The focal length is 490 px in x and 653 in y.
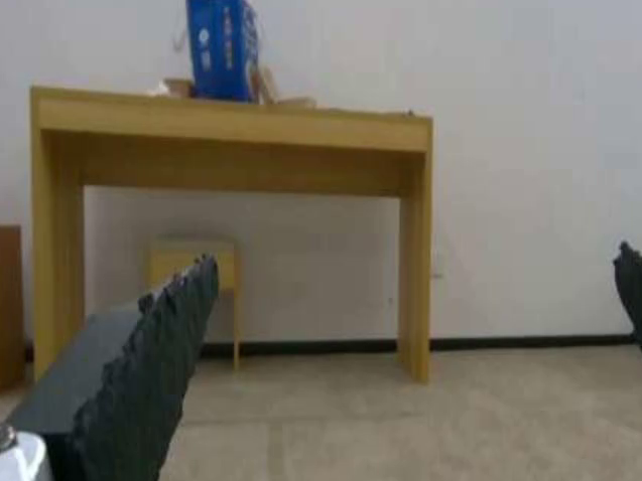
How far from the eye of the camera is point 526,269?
238.4 cm

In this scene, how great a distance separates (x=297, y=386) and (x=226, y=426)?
15.47 inches

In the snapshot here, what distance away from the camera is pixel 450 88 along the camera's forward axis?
7.711 ft

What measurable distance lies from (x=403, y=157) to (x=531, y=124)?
2.422 ft

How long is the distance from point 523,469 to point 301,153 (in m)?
1.357

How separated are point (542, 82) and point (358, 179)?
1.038 metres

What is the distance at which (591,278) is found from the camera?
2.413 metres

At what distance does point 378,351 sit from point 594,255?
120.2cm

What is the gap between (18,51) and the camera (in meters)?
2.207

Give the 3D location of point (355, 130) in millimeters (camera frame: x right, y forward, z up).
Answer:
(138, 1897, 315)

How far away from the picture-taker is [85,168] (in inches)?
83.31

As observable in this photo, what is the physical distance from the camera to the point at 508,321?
2379mm

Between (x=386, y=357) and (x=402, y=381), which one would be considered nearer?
(x=402, y=381)

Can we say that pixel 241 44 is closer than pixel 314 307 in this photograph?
Yes

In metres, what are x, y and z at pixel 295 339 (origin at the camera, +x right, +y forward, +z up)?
(-0.109, 2.302, -0.349)

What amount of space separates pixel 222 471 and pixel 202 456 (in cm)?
11.1

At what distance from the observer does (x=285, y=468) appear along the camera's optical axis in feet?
4.125

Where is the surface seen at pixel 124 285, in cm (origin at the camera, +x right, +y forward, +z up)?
(-84.2, 224.4, -15.1)

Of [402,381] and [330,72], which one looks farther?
[330,72]

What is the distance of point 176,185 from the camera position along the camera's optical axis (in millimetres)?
2150

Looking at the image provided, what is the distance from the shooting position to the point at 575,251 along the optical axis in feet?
7.890
